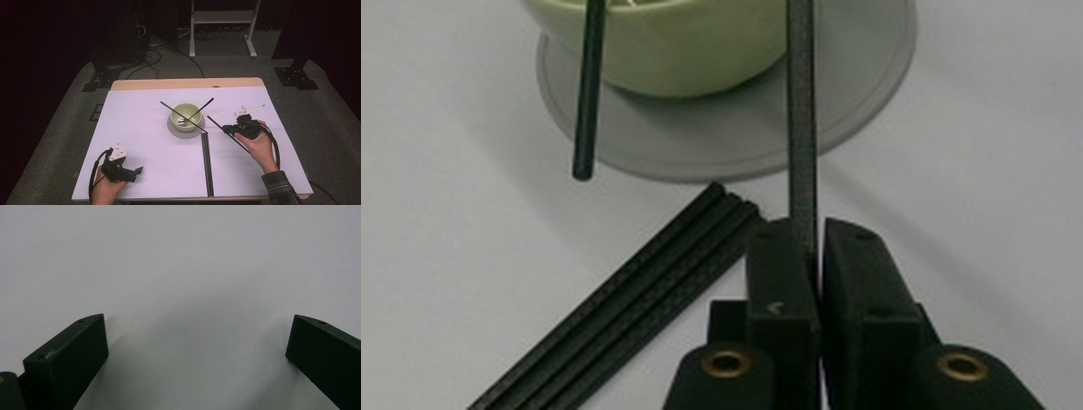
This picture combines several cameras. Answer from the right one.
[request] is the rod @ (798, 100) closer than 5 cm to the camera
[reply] No
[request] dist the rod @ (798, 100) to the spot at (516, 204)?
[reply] 14.3 cm
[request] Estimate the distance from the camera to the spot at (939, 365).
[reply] 6.7 cm
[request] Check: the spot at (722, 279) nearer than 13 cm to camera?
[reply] No
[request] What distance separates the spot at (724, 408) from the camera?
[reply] 6.2 cm
